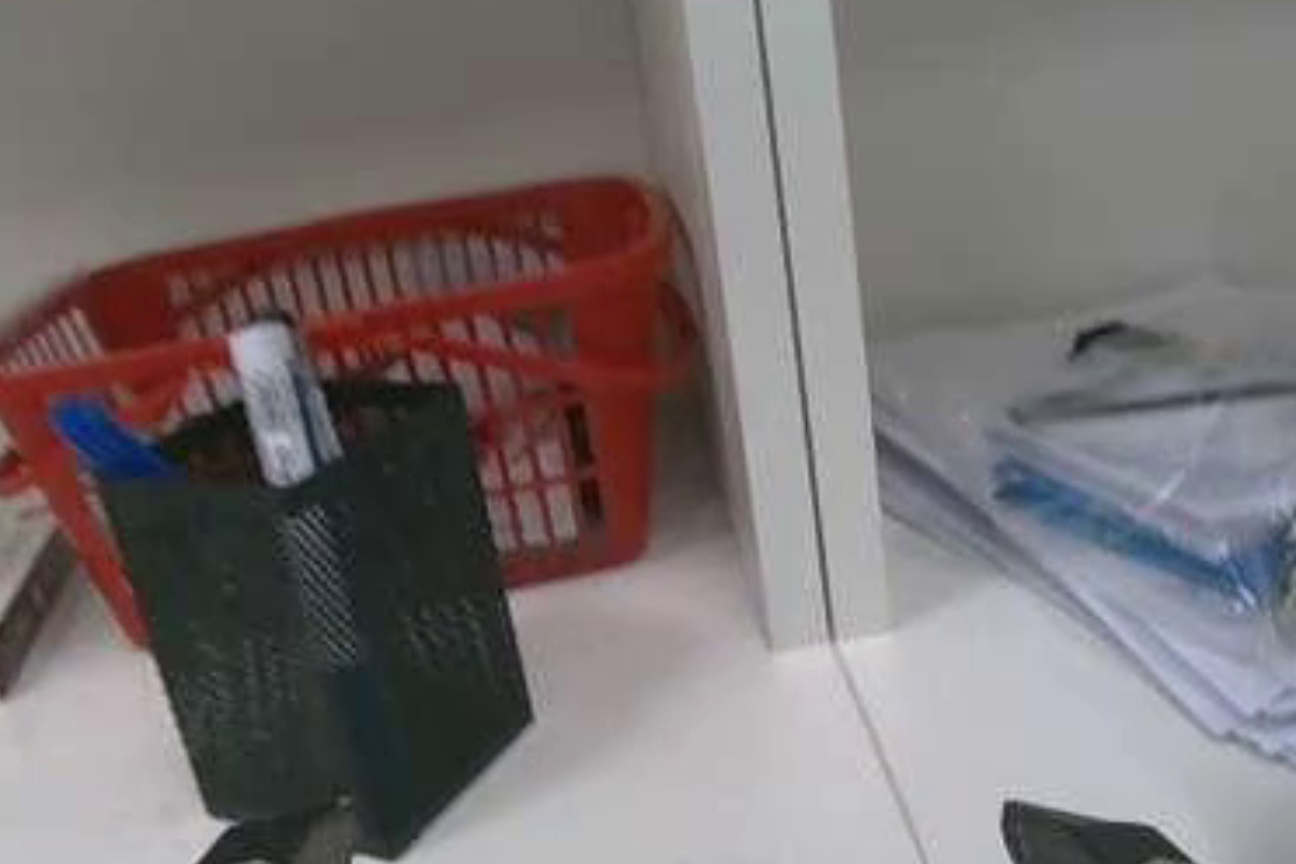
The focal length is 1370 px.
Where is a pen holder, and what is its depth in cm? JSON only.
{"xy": [329, 611], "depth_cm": 33.3}
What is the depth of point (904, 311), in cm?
63.2
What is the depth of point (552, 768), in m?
0.390
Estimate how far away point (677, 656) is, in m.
0.434
